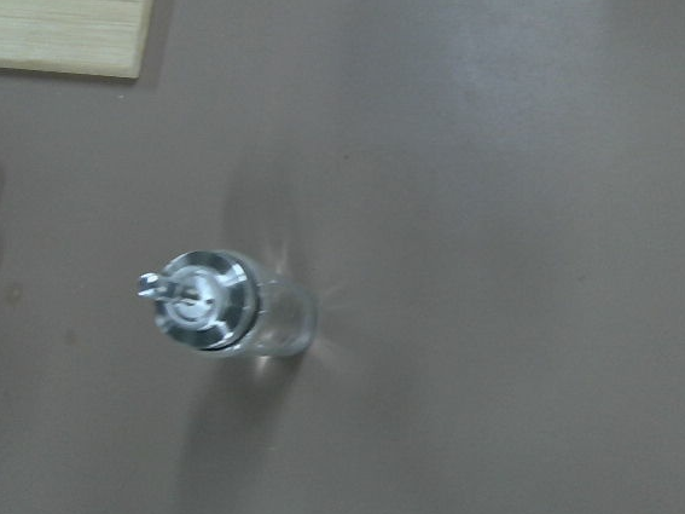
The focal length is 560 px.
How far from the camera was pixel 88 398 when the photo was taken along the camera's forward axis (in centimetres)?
45.7

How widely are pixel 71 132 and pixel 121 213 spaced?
90 mm

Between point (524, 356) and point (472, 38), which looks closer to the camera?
point (524, 356)

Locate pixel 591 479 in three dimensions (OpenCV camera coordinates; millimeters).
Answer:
(178, 159, 402)

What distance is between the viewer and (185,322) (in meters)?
0.28

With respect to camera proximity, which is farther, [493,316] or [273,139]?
[273,139]

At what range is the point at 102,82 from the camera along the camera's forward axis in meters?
0.49

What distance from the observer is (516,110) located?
44.1cm

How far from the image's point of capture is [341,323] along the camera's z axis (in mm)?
438

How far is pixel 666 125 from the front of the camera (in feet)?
1.40

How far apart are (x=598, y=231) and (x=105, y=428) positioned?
0.42m

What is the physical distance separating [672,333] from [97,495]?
0.46 m

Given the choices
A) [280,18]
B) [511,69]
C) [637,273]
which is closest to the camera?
[637,273]

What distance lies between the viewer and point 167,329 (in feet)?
0.94

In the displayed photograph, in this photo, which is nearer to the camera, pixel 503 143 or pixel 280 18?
pixel 503 143

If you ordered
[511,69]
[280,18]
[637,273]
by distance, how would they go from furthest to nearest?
1. [280,18]
2. [511,69]
3. [637,273]

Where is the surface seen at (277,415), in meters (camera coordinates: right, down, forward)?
(-0.051, 0.123, 0.436)

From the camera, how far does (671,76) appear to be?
0.43 meters

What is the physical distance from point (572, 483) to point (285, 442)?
0.21 m

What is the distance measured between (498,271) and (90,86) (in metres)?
0.39

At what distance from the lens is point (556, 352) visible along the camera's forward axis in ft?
1.36

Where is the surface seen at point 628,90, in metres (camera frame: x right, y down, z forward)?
(0.223, -0.130, 0.432)

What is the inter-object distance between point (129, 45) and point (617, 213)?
0.42m
